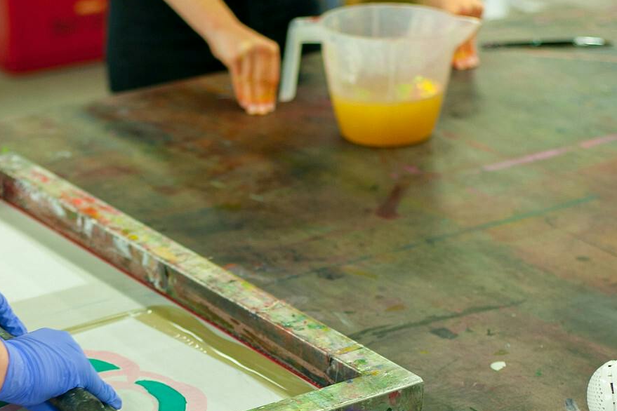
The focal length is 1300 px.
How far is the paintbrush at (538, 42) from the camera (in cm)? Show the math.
Edge pixels: (482, 43), (611, 42)
Physical span parallel to the image plane ≈ 24.1 cm
Span in pixels = √((611 − 482)² + (43 − 42)²) = 129 px
Distance = focal length × physical span ÷ span in pixels = 1300 × 24.1 ÷ 129 = 242.9 cm
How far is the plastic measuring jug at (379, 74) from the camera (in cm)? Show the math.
Edge pixels: (287, 35), (474, 35)
Physical span parallel to the image plane ≈ 28.6 cm
Span in pixels = 474 − 287 = 187 px
Distance = focal length × physical span ÷ span in pixels = 1300 × 28.6 ÷ 187 = 198.8 cm
